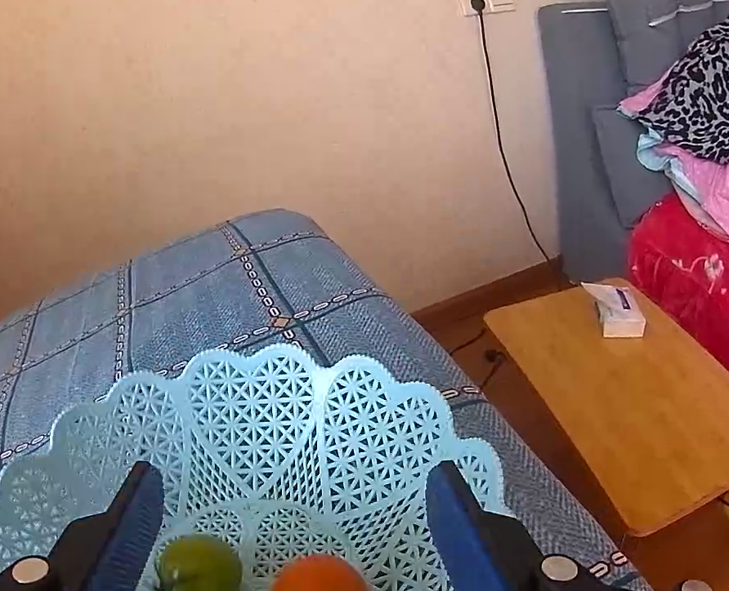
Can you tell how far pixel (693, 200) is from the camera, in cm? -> Looks like 102.3 centimetres.
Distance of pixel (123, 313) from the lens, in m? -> Estimated at 0.425 metres.
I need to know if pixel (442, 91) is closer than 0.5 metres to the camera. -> No
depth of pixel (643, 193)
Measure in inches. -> Somewhere near 46.2 inches.
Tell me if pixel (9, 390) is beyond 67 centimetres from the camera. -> No
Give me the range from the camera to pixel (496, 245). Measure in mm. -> Somewhere near 1481 millimetres.
